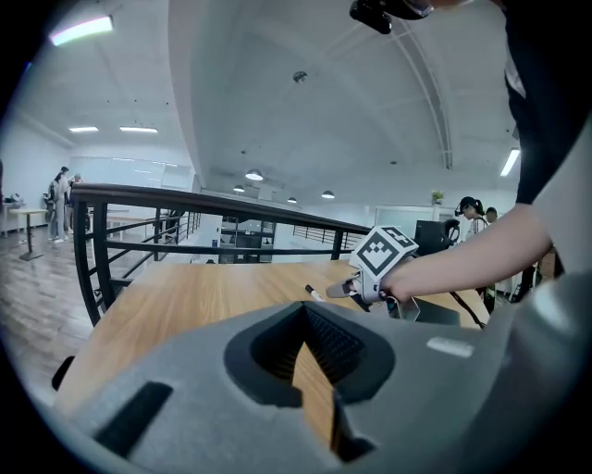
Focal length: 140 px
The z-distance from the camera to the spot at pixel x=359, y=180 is 5.38 m.
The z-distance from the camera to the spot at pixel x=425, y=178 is 3.69 m.
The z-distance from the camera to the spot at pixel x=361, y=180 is 5.34 m.
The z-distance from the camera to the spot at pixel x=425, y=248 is 1.38 m.
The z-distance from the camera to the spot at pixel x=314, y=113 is 2.62 m.
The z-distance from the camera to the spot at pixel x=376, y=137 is 3.02 m.
